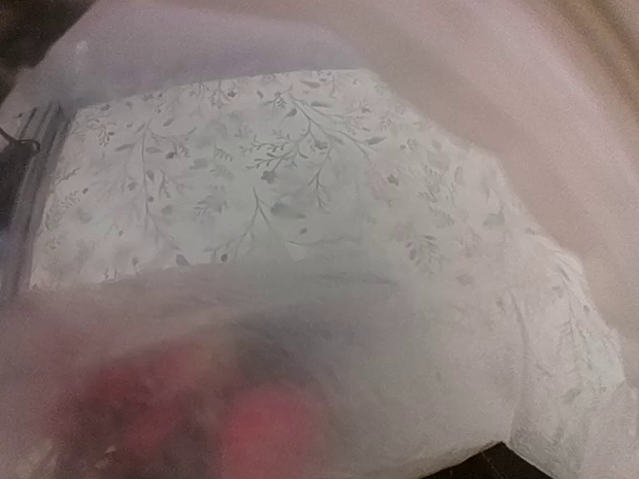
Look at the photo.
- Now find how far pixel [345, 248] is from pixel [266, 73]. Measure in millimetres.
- ~375 millimetres
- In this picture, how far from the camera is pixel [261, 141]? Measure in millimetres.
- ~377 millimetres
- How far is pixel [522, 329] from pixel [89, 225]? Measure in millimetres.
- ~402 millimetres
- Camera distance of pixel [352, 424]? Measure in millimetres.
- ~206 millimetres
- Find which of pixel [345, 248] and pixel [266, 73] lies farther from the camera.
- Pixel [266, 73]
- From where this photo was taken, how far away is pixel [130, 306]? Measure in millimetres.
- ~242 millimetres
